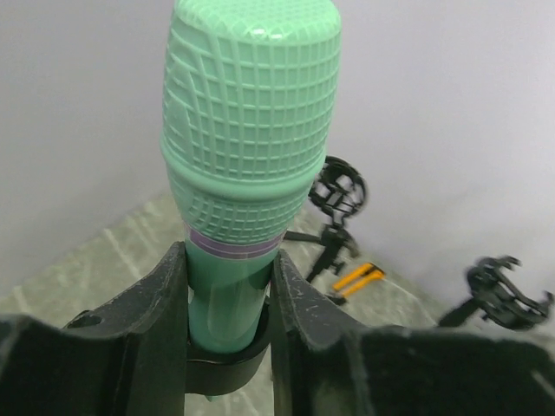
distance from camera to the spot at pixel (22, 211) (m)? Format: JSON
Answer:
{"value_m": 0.412}
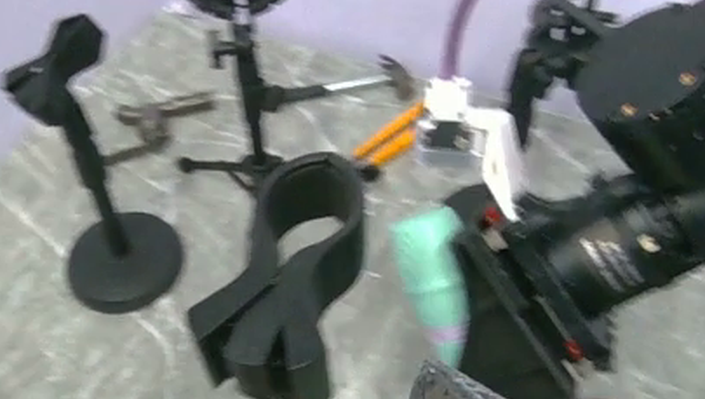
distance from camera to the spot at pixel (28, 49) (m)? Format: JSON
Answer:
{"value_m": 0.766}
